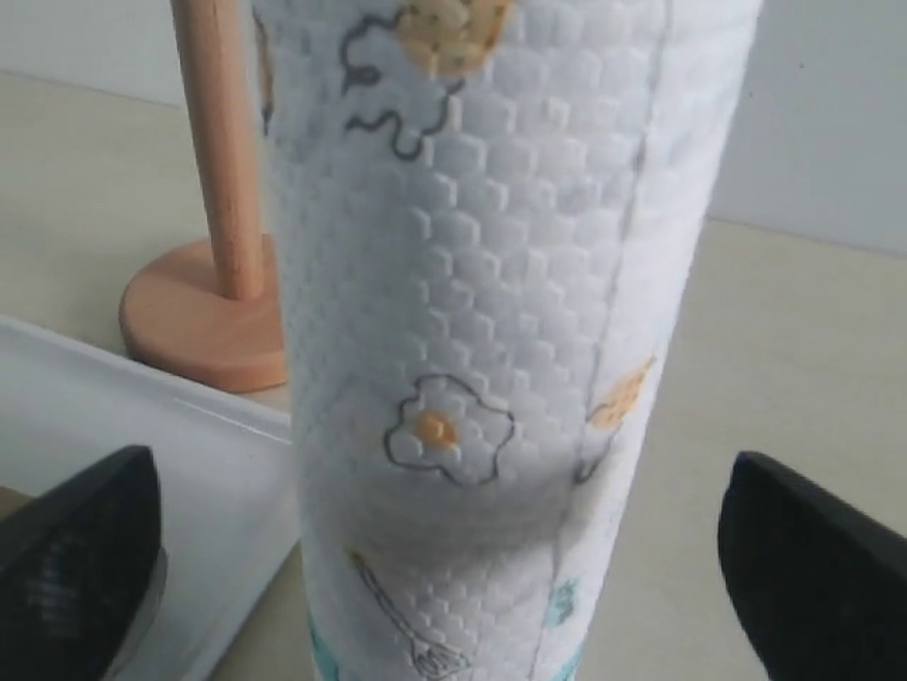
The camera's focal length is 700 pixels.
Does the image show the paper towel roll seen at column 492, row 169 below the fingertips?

no

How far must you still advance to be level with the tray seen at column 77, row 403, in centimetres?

21.3

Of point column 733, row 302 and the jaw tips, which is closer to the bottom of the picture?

the jaw tips

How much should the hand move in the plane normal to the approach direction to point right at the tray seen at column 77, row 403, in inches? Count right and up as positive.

[-7.2, -3.7]

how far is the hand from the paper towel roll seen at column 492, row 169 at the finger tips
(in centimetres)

5.9

